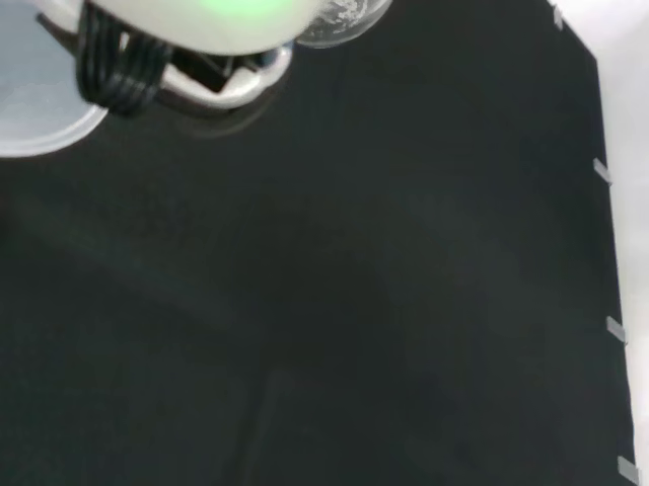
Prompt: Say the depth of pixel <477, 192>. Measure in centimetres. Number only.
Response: 65.7

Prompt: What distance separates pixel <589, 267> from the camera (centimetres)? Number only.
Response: 78.6

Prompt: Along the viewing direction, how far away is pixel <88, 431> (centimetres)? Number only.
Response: 32.0

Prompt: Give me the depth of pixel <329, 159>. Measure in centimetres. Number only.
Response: 51.2

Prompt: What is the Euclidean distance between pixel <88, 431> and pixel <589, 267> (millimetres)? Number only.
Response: 653

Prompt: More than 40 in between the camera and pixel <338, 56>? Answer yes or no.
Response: No.

